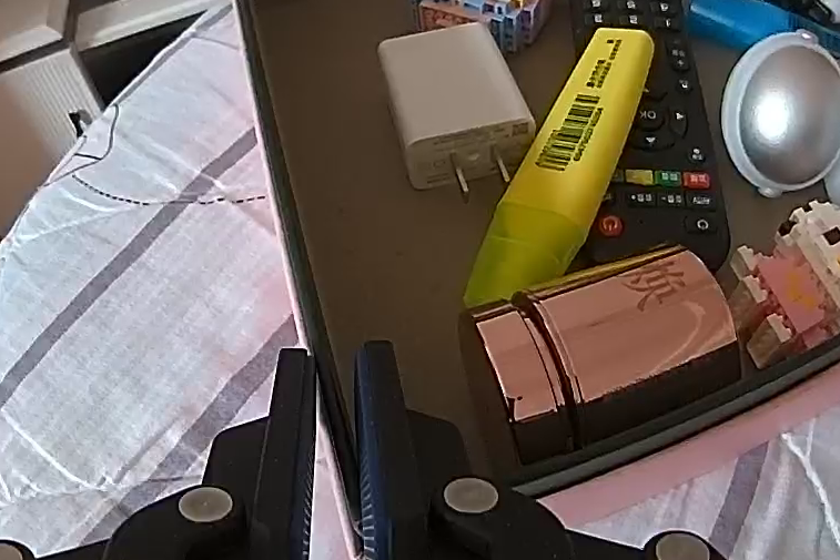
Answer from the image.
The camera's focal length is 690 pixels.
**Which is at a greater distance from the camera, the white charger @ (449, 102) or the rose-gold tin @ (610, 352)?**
white charger

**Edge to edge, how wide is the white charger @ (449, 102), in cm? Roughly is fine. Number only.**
4

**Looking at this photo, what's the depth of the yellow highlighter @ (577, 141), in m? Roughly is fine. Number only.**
0.18

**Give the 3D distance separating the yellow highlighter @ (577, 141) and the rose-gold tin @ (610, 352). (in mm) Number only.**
75

